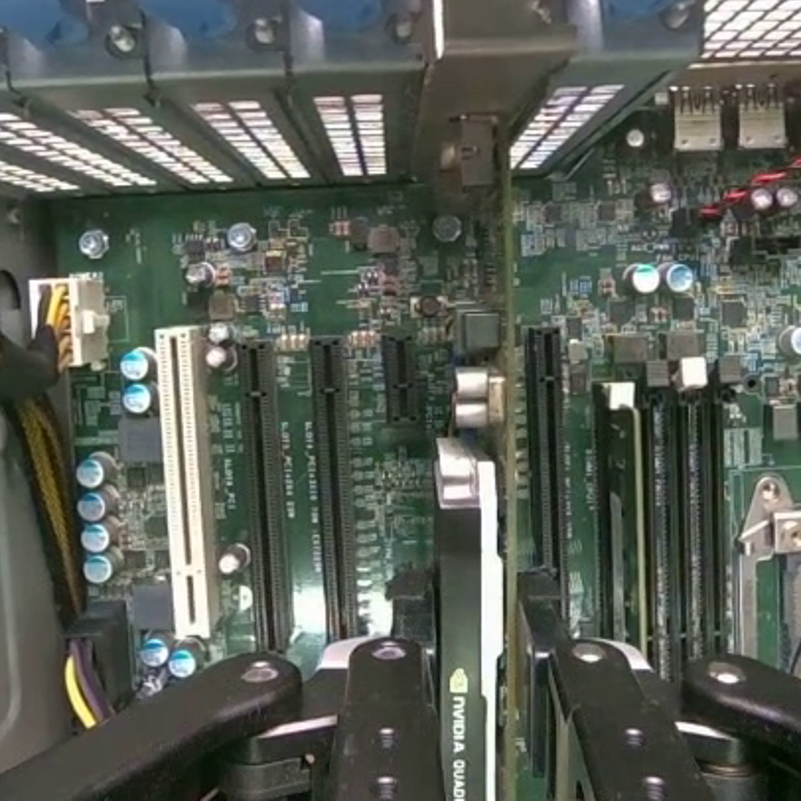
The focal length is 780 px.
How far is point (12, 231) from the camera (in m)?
0.208
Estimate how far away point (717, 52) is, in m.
0.184
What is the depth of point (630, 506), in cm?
22.4
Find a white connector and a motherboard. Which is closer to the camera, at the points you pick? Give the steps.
White connector: at (87, 312), depth ≈ 20.3 cm
Motherboard: at (758, 387), depth ≈ 23.0 cm
Compare the depths: 20.3 < 23.0
Closer: white connector
